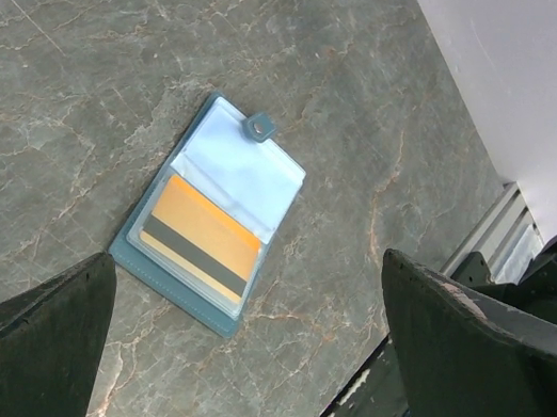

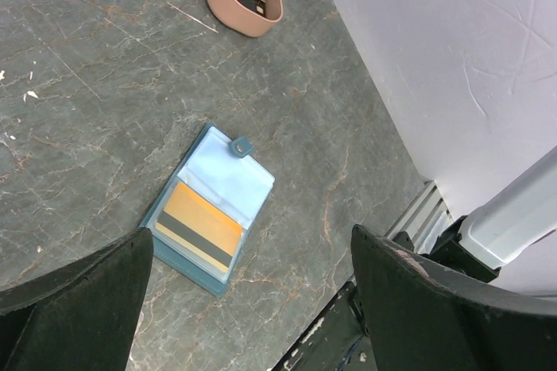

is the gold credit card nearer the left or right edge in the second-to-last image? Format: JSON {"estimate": "left"}
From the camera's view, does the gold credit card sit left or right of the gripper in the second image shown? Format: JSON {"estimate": "left"}
